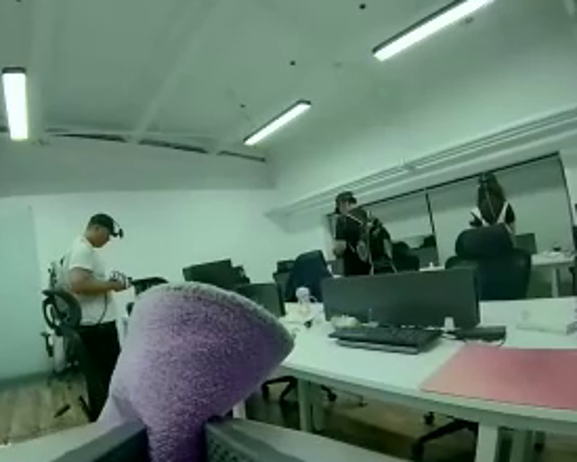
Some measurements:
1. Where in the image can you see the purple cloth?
column 177, row 423
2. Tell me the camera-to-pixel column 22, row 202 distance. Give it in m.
around 3.1 m
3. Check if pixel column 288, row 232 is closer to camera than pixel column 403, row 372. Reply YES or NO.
NO
